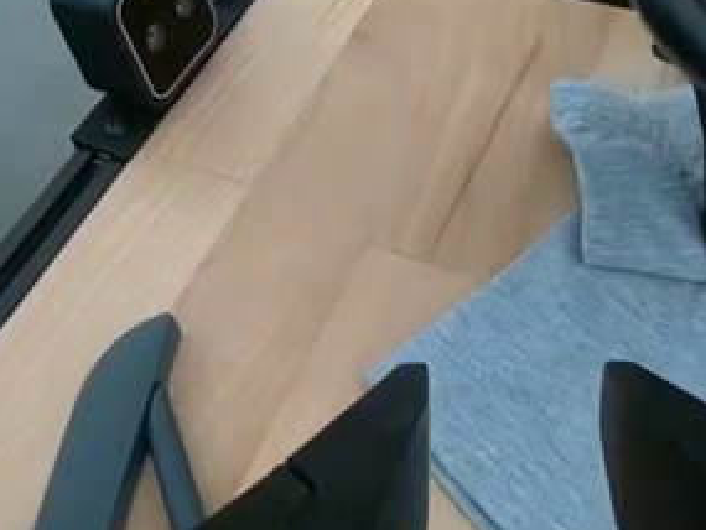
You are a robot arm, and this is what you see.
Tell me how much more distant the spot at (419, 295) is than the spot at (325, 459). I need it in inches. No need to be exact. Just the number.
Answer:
7
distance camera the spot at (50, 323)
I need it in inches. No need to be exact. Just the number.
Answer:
10
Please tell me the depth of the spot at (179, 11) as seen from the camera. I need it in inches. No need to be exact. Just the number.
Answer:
11
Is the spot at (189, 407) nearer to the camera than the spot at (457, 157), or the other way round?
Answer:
spot at (189, 407)
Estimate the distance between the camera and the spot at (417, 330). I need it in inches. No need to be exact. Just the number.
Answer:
10
